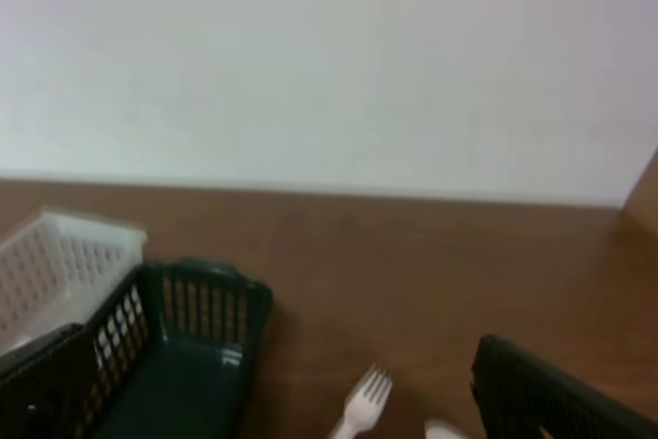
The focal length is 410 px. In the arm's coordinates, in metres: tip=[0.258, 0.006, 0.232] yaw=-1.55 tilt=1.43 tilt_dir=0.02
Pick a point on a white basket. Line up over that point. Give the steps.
White basket: pixel (33, 288)
Spot straight below the gripper: below the image
Offset right in the image ~ -0.247 m
Offset up in the image ~ 0.228 m
Image right, in the arm's axes = (cos(yaw), sin(yaw)) = (cos(-1.55), sin(-1.55)) = (0.021, -1.000)
Image up, in the arm's axes = (-sin(yaw), cos(yaw)) = (1.000, 0.021)
Move = offset right * image right + offset up * image up = -0.247 * (0.021, -1.000) + 0.228 * (1.000, 0.021) = (0.223, 0.252) m
Target = tip + move = (0.258, 0.006) + (0.223, 0.252) = (0.481, 0.258) m
Length of the move = sqrt(0.223**2 + 0.252**2) = 0.337 m
Lined up already (within 0.02 m)? 0.337 >= 0.02, so no
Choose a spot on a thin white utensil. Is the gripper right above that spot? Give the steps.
Thin white utensil: pixel (366, 400)
Spot straight below the gripper: below the image
Offset right in the image ~ 0.069 m
Offset up in the image ~ 0.145 m
Image right, in the arm's axes = (cos(yaw), sin(yaw)) = (cos(-1.55), sin(-1.55)) = (0.021, -1.000)
Image up, in the arm's axes = (-sin(yaw), cos(yaw)) = (1.000, 0.021)
Move = offset right * image right + offset up * image up = 0.069 * (0.021, -1.000) + 0.145 * (1.000, 0.021) = (0.146, -0.066) m
Target = tip + move = (0.258, 0.006) + (0.146, -0.066) = (0.404, -0.060) m
Length of the move = sqrt(0.146**2 + (-0.066)**2) = 0.160 m
Lined up (within 0.02 m)? 0.160 >= 0.02, so no
